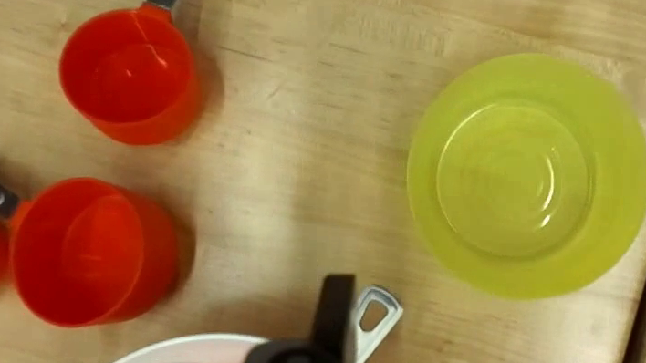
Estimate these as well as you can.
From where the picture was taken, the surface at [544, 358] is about 354 mm away.
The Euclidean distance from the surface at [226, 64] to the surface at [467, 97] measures 133 mm.
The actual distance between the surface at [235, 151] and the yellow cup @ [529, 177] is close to 163 mm.
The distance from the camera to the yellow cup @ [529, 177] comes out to 359 mm.
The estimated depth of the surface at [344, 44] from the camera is 377 mm.
